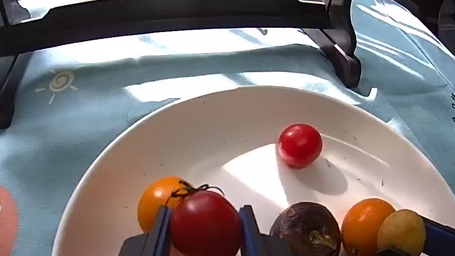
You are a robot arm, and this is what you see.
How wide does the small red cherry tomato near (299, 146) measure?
approximately 3.1 centimeters
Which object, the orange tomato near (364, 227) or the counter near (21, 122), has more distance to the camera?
the counter
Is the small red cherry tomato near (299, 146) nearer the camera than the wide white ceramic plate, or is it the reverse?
the wide white ceramic plate
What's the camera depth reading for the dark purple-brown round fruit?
approximately 14.1 centimeters
